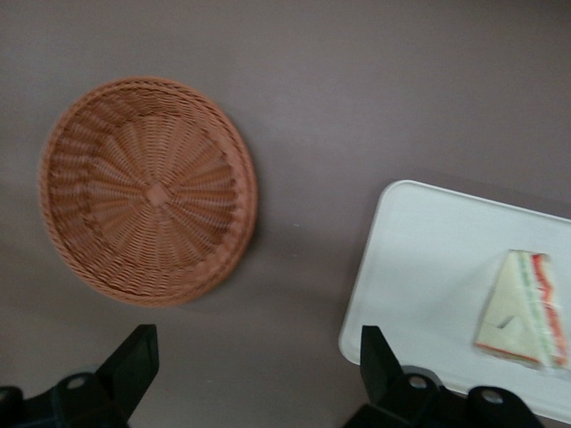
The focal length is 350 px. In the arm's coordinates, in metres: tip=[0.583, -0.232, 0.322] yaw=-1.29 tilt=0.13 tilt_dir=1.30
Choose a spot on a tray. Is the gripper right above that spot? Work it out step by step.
Tray: pixel (439, 242)
Spot straight below the gripper: (303, 233)
Error right in the image ≈ 0.183 m
Error up in the image ≈ -0.012 m
Image right, in the arm's axes = (cos(yaw), sin(yaw)) = (cos(-1.29), sin(-1.29)) = (0.277, -0.961)
Image up, in the arm's axes = (-sin(yaw), cos(yaw)) = (0.961, 0.277)
Move = error right · image right + error up · image up = 0.183 · (0.277, -0.961) + (-0.012) · (0.961, 0.277) = (0.039, -0.179) m
New position = tip + move = (0.583, -0.232) + (0.039, -0.179) = (0.622, -0.411) m
Distance to move = √(0.039² + (-0.179)²) = 0.183 m
Lined up (within 0.02 m)? 0.183 ≥ 0.02, so no
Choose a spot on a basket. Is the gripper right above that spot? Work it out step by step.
Basket: pixel (149, 195)
Spot straight below the gripper: (303, 233)
Error right in the image ≈ -0.209 m
Error up in the image ≈ 0.054 m
Image right, in the arm's axes = (cos(yaw), sin(yaw)) = (cos(-1.29), sin(-1.29)) = (0.277, -0.961)
Image up, in the arm's axes = (-sin(yaw), cos(yaw)) = (0.961, 0.277)
Move = error right · image right + error up · image up = -0.209 · (0.277, -0.961) + 0.054 · (0.961, 0.277) = (-0.006, 0.216) m
New position = tip + move = (0.583, -0.232) + (-0.006, 0.216) = (0.577, -0.016) m
Distance to move = √((-0.006)² + 0.216²) = 0.216 m
Lined up (within 0.02 m)? 0.216 ≥ 0.02, so no
